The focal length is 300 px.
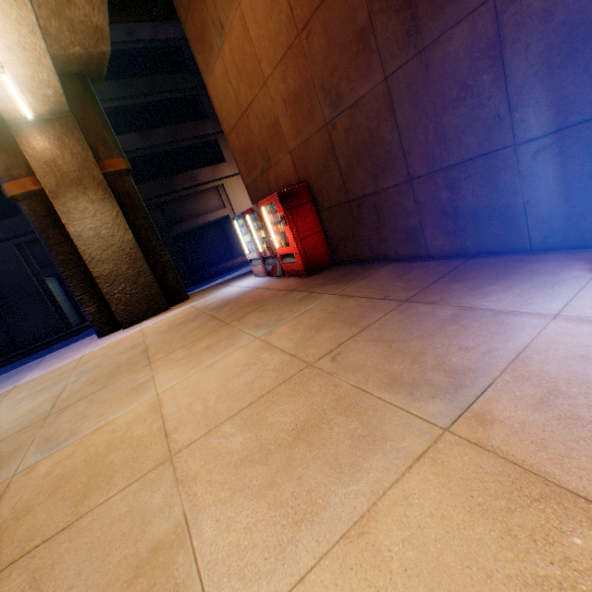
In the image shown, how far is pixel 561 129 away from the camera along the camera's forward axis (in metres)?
3.07

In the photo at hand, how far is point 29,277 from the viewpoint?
16.7 metres

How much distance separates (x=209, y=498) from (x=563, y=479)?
1924mm

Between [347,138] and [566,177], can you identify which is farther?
[347,138]

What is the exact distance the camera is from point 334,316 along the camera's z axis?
4.09 metres

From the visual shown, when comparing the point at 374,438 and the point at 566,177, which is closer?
the point at 374,438

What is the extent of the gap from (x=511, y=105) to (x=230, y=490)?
15.2 ft

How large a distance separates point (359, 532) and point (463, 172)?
170 inches

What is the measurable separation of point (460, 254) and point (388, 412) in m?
3.46

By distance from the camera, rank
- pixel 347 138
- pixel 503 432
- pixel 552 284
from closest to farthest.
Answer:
pixel 503 432, pixel 552 284, pixel 347 138

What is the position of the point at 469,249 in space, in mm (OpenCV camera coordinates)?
(2589, -697, 4418)

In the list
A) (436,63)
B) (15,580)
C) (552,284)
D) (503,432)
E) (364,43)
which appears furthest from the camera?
(364,43)

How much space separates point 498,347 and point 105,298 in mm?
10356

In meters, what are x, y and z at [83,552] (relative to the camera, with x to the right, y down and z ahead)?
(-1.35, 1.63, 1.88)

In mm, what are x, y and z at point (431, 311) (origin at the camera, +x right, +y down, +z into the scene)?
(1483, 167, 3238)

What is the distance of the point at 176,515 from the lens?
6.20 feet

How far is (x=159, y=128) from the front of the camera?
1958 cm

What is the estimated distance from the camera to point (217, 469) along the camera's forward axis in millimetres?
2143

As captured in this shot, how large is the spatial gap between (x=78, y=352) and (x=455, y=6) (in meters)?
10.7

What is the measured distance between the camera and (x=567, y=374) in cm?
184

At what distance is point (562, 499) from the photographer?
125cm

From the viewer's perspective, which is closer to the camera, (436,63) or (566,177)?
(566,177)

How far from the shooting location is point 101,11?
6.34 metres
